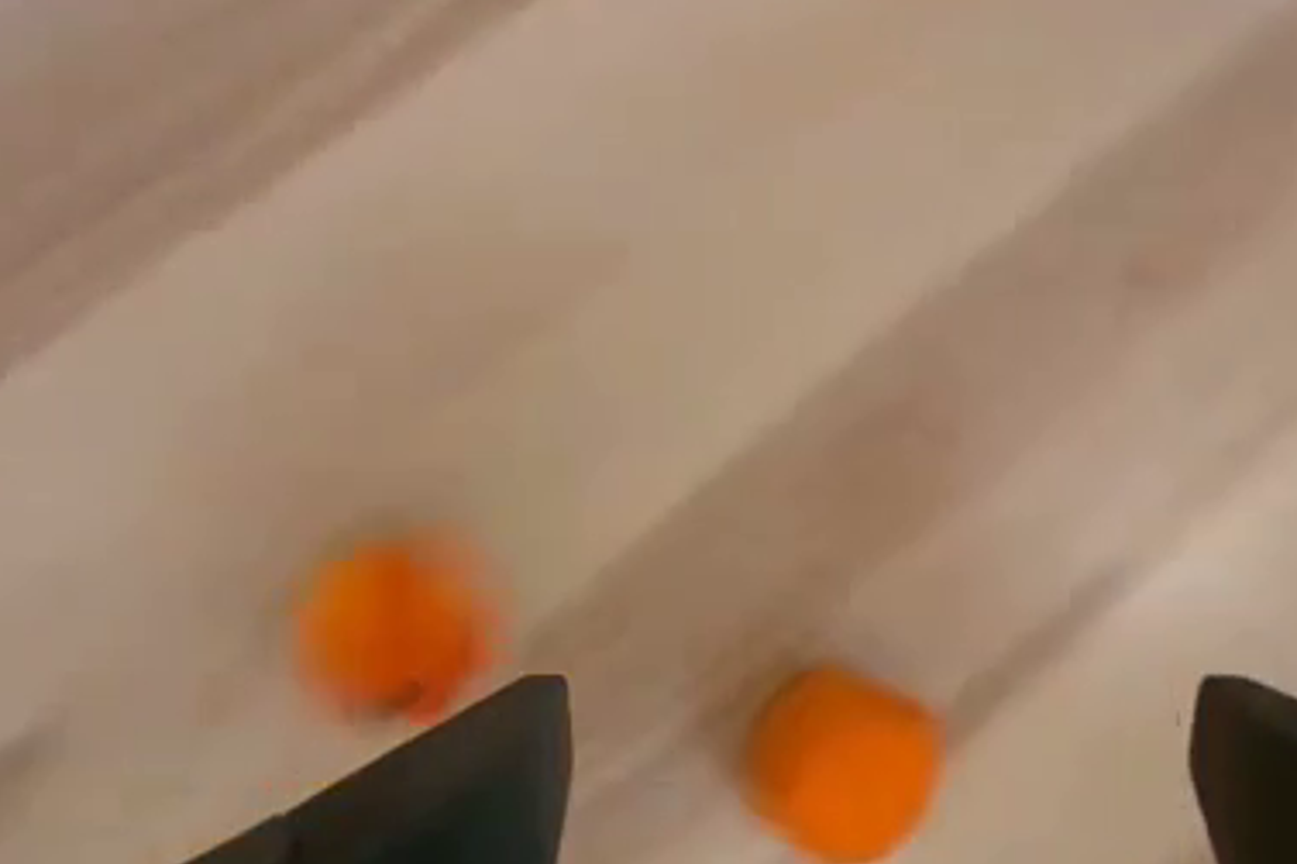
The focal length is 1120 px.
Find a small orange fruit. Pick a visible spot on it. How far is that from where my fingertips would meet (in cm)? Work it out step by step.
Where the fingertips would meet: at (905, 726), depth: about 11.0 cm
Small orange fruit: at (844, 745), depth: about 22.6 cm
Forward = object depth - fingertip depth = 22.6 - 11.0 = 11.6 cm
Right of the fingertips: about -0.1 cm
Down from the fingertips: about 2.4 cm
Straight-line distance = sqrt(forward^2 + right^2 + down^2) = sqrt(11.6^2 + (-0.1)^2 + 2.4^2) = 11.8 cm
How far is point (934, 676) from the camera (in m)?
0.27
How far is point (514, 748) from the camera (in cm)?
8.7
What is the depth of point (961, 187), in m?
0.23
